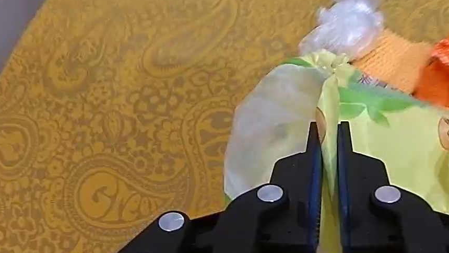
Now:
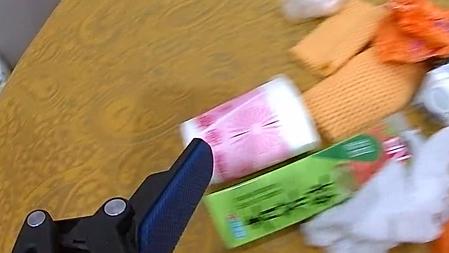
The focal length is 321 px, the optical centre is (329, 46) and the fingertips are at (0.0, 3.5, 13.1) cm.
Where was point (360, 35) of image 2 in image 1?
[401, 88]
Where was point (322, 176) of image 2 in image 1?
out of view
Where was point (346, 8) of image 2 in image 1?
[380, 47]
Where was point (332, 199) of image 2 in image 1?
out of view
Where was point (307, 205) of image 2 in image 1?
out of view
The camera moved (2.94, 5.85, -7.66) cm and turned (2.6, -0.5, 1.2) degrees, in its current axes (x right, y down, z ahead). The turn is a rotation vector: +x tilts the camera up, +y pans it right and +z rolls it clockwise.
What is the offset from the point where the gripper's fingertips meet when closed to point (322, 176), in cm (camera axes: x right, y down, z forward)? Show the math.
Same point in image 1: out of view, so can't triangulate
Depth by eye ≈ 20.5 cm
Right of the camera ≈ -0.5 cm
Down from the camera ≈ 8.8 cm
From the fingertips = (right, down, depth) - fingertips = (-0.5, 8.8, 20.5) - (0.0, 3.5, 13.1) = (-0.5, 5.3, 7.4) cm
If I closed now, would that point be between the fingertips? no
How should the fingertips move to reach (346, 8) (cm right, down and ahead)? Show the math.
Same point in image 1: (380, 47)
Lens distortion: small
With the camera's turn undone = (380, 47) rotated by (-2.6, 0.5, -1.2) degrees = (383, 60)
Parallax in y = 60 - 8 = 52 px
Pixels from centre = 60 - 46 = 14 px
Depth = (focal length · move down - pixels from centre · move ahead) / parallax = (321 · 5.85 - 14 · (-7.66)) / 52 = (1877.85 - (-107.24)) / 52 = 1985.09 / 52 = 38.2 cm
Right of the camera = (x - centre x) · depth / focal length = (346 - 329) · 38.2 / 321 = 2.0 cm
Down from the camera = (y - centre y) · depth / focal length = (8 - 46) · 38.2 / 321 = -4.5 cm
From the fingertips = (right, down, depth) - fingertips = (2.0, -4.5, 38.2) - (0.0, 3.5, 13.1) = (2.0, -8.0, 25.1) cm
If I closed now, would that point be between the fingertips? no
